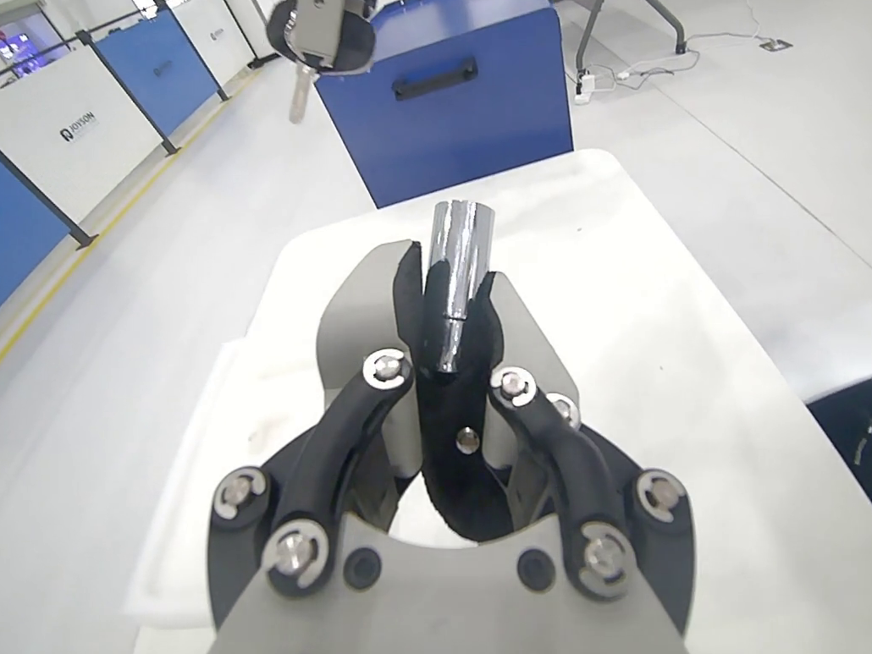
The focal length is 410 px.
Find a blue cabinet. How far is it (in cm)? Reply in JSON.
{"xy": [460, 74], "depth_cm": 62.4}
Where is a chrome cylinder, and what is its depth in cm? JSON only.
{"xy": [460, 268], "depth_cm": 12.3}
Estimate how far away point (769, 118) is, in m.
1.595
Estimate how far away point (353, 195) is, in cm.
211.5
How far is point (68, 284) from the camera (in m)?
2.466
